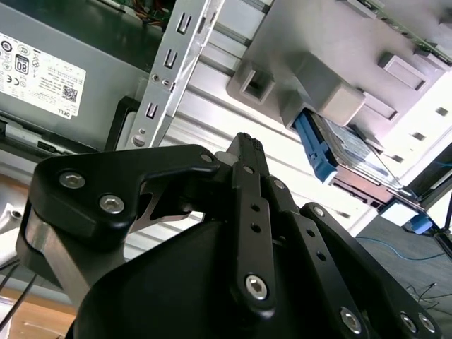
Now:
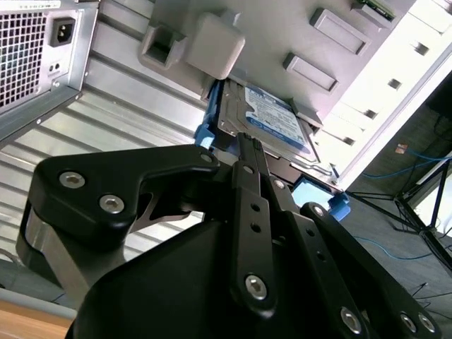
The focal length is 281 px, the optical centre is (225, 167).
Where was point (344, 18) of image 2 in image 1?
[408, 61]
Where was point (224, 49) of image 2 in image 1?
[351, 106]
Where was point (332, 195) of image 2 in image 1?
[416, 213]
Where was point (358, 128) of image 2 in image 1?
[408, 148]
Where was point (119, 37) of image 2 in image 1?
[212, 73]
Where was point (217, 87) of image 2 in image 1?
[305, 119]
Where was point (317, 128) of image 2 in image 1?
[380, 152]
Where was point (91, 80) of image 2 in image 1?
[182, 108]
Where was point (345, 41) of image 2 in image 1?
[407, 79]
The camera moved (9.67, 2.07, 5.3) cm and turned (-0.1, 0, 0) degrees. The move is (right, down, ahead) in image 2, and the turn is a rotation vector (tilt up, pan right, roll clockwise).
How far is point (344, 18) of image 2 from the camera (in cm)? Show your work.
In image 1: (408, 61)
Lens distortion: small
Without the rotation = (408, 61) rotated by (0.1, 0, 0) degrees = (408, 60)
Shift in x = 408 - 344 = 64 px
Pixels from centre = 408 - 225 = 183 px
Depth = (focal length * move right - pixels from centre * move ahead) / shift = (281 * 9.67 - 183 * 5.3) / 64 = (2717.27 - 969.9) / 64 = 1747.37 / 64 = 27.3 cm
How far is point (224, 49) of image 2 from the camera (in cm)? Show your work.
In image 1: (351, 106)
Lens distortion: small
Without the rotation = (351, 106) rotated by (0.1, 0, 0) degrees = (351, 105)
Shift in x = 351 - 224 = 127 px
Pixels from centre = 351 - 225 = 126 px
Depth = (focal length * move right - pixels from centre * move ahead) / shift = (281 * 9.67 - 126 * 5.3) / 127 = (2717.27 - 667.8) / 127 = 2049.47 / 127 = 16.1 cm
